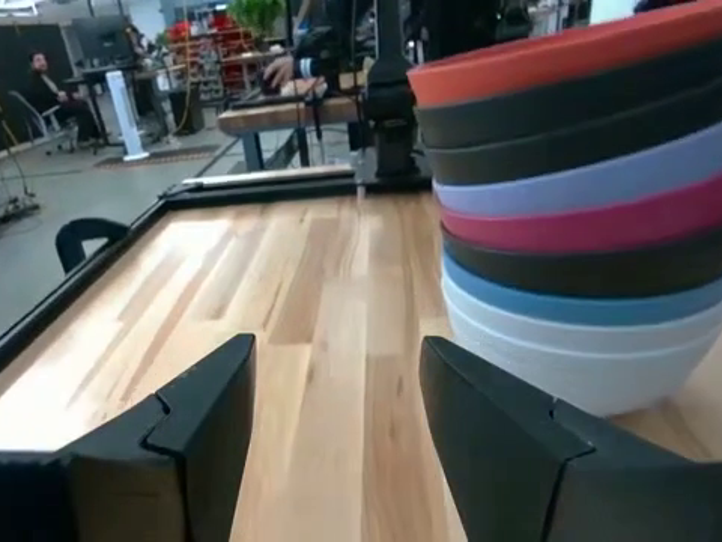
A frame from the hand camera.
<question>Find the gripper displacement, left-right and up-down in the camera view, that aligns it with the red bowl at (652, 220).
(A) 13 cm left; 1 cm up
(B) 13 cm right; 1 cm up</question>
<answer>B</answer>
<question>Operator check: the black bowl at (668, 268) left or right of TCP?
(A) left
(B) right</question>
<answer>B</answer>
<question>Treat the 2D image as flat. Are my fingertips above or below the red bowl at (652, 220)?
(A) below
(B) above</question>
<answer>A</answer>
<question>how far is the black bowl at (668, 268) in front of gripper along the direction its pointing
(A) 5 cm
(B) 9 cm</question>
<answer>B</answer>
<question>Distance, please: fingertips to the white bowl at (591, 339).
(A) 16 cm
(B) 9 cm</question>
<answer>A</answer>
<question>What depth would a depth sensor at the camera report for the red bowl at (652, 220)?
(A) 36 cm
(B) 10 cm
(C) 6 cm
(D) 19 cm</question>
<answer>D</answer>
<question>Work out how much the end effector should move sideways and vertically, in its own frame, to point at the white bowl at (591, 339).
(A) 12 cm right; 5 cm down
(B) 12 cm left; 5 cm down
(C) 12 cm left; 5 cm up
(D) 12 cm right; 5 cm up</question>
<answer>A</answer>
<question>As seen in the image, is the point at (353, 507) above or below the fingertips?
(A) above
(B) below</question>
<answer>B</answer>
